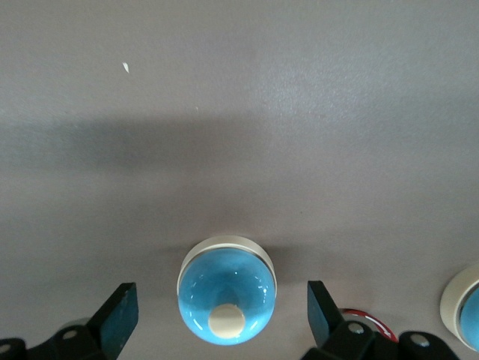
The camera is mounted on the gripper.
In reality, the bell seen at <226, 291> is 5.8 cm wide.
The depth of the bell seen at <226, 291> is 15.8 cm.
